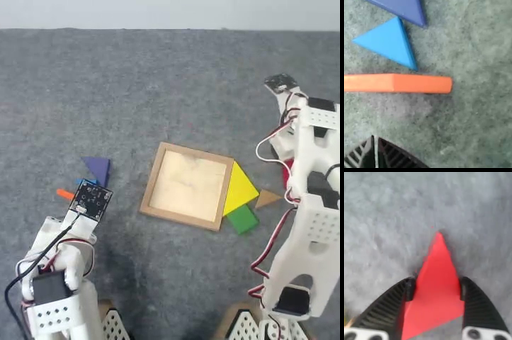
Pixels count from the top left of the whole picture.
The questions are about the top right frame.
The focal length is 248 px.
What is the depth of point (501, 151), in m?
0.15
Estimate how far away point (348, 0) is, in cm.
18.9
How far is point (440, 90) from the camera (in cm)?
15.0
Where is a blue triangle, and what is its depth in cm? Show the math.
Pixel: (387, 41)
Endpoints: (384, 56), (401, 20)
Size in pixels = √((401 − 384)² + (56 − 20)²) = 40 px
Real size ≈ 2.6 cm
Depth = focal length × real size / size in pixels = 248 × 2.6 / 40 = 16.1 cm
